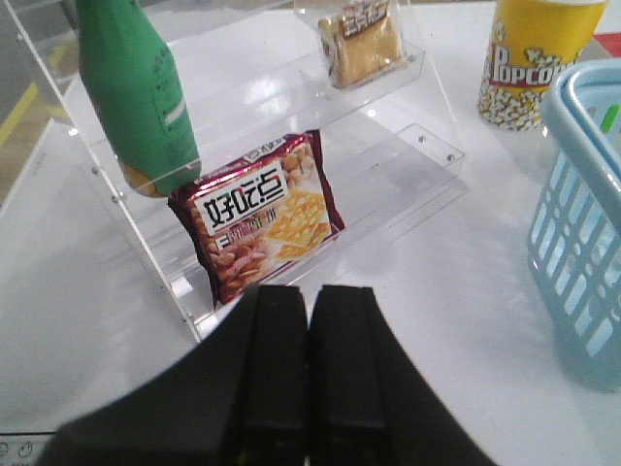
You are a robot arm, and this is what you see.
The camera is separated from the point at (412, 282) by 462 mm.
The camera is separated from the point at (348, 50) by 459 mm.
The camera is separated from the point at (424, 270) by 472 mm.
The camera is separated from the point at (335, 69) by 474 mm.
The camera is separated from the point at (104, 446) by 59 mm.
The camera is separated from the point at (344, 327) by 97 mm.
In this image, the depth of the point at (121, 103) is roughly 337 mm.
The 3D distance between the point at (424, 270) and the point at (121, 103) comes to 310 mm.
